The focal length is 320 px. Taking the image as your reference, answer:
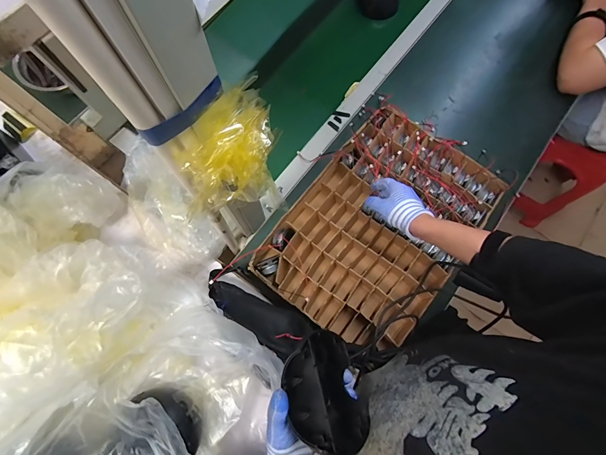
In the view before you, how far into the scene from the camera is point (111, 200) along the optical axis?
62.0 cm

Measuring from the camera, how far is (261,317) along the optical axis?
0.533 metres

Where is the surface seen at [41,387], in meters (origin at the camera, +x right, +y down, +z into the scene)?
(-0.309, 0.189, 0.372)

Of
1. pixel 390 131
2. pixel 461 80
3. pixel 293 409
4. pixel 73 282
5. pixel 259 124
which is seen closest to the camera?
pixel 259 124

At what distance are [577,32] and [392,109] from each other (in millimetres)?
610

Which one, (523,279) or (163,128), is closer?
(163,128)

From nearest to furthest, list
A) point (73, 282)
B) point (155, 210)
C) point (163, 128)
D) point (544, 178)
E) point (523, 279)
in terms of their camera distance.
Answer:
1. point (163, 128)
2. point (523, 279)
3. point (73, 282)
4. point (155, 210)
5. point (544, 178)

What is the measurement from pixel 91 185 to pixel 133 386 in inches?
14.39

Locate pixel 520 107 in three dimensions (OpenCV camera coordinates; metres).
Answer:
(0.560, -0.308, 0.812)

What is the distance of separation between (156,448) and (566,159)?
152.4 cm

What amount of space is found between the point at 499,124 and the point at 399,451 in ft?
2.586

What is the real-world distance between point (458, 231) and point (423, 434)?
280 millimetres

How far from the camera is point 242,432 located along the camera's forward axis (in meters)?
0.554

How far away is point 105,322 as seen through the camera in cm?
41.2

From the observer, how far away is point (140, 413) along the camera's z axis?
457 millimetres

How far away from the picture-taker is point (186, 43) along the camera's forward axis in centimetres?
21.0

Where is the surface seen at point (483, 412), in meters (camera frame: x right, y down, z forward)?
(0.149, 0.153, 0.260)

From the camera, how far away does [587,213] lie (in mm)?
1587

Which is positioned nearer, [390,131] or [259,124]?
[259,124]

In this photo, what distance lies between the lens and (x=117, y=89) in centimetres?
20.0

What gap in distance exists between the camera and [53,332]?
374 mm

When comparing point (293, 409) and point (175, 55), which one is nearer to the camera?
point (175, 55)

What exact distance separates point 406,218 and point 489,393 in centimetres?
28.3
